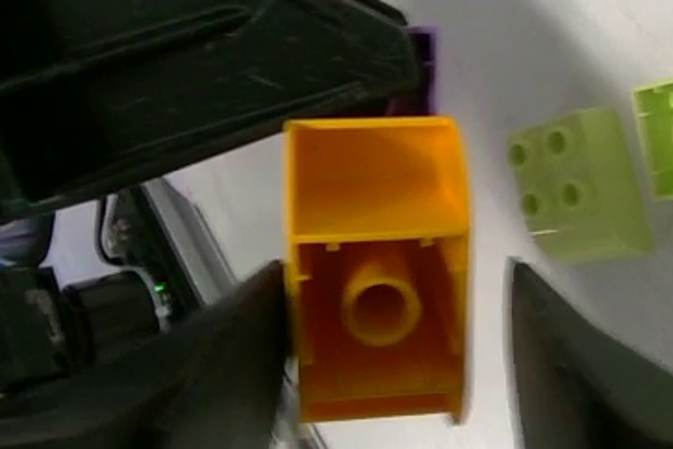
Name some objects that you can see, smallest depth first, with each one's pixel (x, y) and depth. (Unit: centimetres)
purple toy block: [419, 102], 15.4 cm
light green toy block: [579, 193], 21.7 cm

